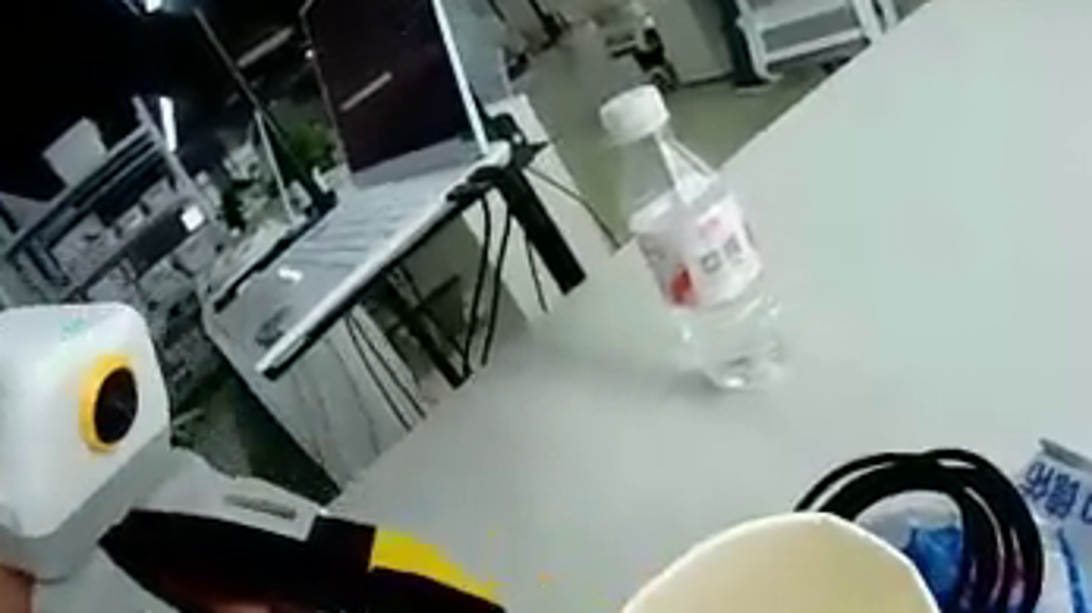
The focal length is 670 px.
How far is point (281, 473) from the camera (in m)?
2.505
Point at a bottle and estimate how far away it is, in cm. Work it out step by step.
Position in the image: (687, 227)
Opposite edges: (646, 259), (740, 215)
Span in the image = √((740 - 646)² + (259 - 215)²) = 104 px
Actual span ≈ 5.4 cm
Depth = focal length × actual span / span in the image = 670 × 5.4 / 104 = 34.8 cm
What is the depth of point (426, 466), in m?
0.486
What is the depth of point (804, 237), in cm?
47.9
